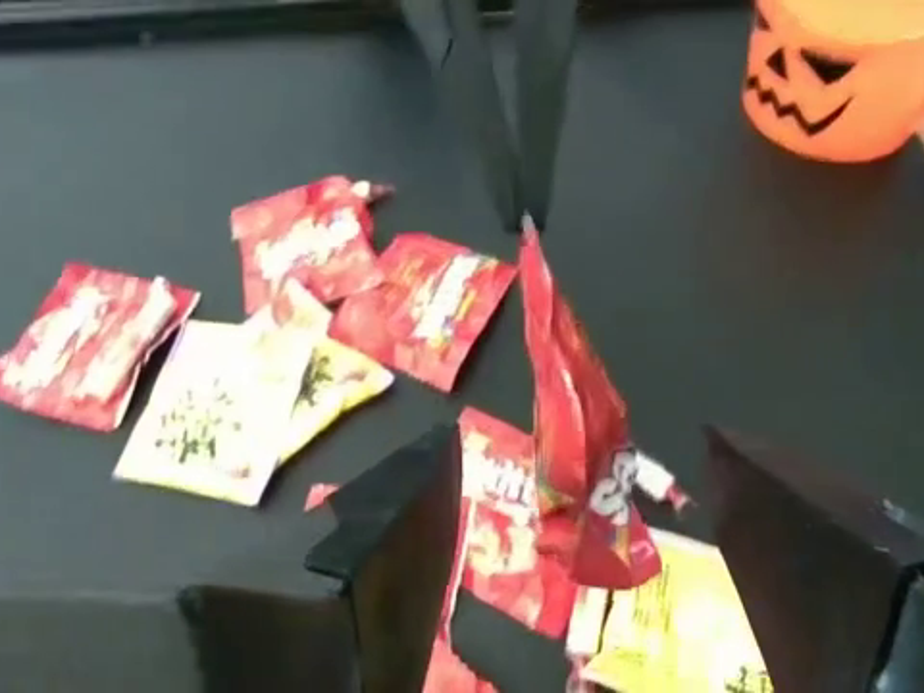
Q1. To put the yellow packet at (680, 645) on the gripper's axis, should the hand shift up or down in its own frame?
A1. Down.

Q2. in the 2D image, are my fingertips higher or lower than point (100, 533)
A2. Higher.

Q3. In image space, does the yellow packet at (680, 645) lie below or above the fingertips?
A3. Below.

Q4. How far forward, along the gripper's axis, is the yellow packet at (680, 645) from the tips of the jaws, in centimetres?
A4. 8.3 cm.

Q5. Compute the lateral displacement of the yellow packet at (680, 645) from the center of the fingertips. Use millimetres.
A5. Right: 46 mm.

